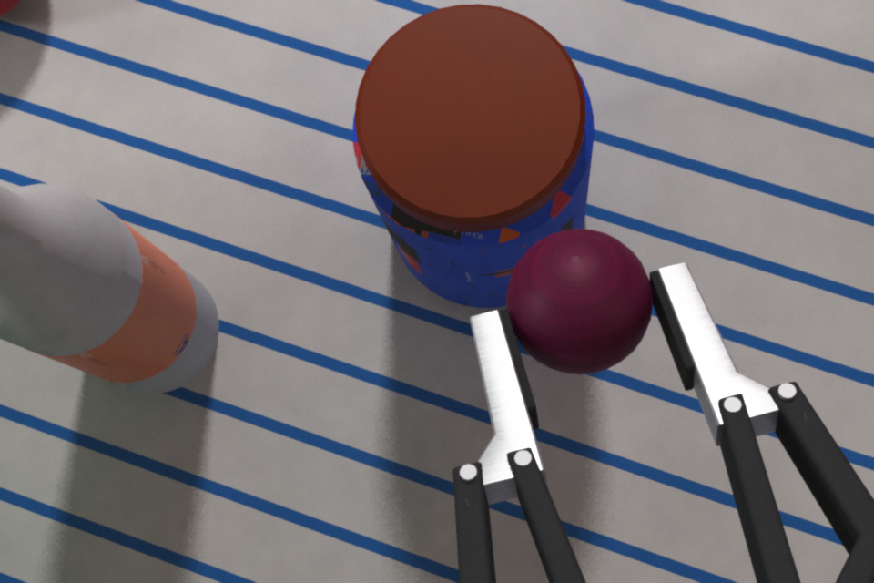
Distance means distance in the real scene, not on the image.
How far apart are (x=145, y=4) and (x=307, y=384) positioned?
20.5cm

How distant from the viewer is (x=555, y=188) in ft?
1.473

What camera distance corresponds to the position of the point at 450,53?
457mm

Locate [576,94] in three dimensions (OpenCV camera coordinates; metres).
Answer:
(0.049, -0.069, 0.450)

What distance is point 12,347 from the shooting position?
60.1 centimetres

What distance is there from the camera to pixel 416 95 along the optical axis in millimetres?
455

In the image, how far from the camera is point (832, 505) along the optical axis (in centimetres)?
33.1

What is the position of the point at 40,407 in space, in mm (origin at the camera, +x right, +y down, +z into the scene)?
(-182, 53, 594)

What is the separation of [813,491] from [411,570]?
0.259 meters

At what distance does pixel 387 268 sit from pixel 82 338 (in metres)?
0.170

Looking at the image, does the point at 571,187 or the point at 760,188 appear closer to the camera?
the point at 571,187

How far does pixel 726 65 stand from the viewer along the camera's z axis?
1.964 feet

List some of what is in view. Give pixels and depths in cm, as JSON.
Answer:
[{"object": "ball", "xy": [579, 301], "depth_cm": 35.9}]

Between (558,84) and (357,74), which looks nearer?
(558,84)

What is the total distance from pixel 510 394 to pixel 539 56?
0.486ft

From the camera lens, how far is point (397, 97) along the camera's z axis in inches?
17.93

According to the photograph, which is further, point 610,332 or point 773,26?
point 773,26

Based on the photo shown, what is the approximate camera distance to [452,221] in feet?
1.465
